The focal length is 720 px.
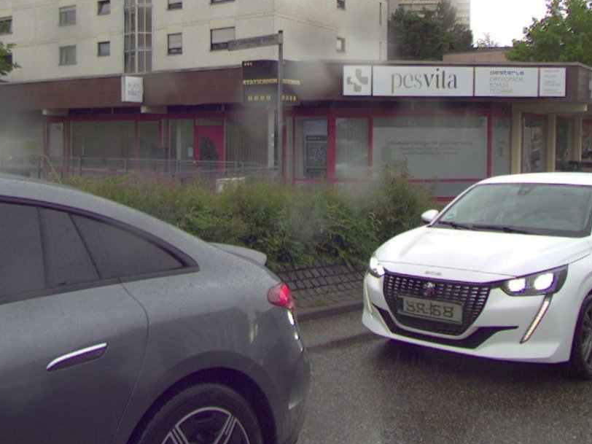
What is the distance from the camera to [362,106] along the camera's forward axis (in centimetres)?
2185

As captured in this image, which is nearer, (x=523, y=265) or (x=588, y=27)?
(x=523, y=265)

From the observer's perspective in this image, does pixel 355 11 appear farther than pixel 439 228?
Yes

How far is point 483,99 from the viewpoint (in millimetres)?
22866

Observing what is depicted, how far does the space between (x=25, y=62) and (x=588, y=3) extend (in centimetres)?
3745

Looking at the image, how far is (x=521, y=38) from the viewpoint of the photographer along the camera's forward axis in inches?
1953

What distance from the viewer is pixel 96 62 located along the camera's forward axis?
47153 mm

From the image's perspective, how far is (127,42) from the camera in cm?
4618

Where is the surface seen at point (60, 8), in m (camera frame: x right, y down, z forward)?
(-16.68, -14.54, 48.66)

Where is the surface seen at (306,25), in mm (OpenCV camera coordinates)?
(609, -11229, 42892)

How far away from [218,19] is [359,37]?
37.5 ft

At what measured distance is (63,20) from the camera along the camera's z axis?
52.3m

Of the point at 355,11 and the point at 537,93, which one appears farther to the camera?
the point at 355,11

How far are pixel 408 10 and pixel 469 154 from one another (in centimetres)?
5005

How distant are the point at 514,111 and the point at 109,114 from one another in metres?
14.1

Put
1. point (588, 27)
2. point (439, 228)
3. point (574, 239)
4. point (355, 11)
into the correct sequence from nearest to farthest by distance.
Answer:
point (574, 239) < point (439, 228) < point (588, 27) < point (355, 11)

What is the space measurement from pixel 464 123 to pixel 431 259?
59.2ft

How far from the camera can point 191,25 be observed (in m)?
42.8

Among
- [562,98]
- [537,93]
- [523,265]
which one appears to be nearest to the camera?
[523,265]

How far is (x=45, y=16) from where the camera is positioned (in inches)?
1944

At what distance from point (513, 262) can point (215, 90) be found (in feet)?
58.5

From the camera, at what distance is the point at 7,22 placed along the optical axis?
2087 inches

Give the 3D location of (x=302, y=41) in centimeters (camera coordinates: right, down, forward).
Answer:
(33, -1023, 4254)
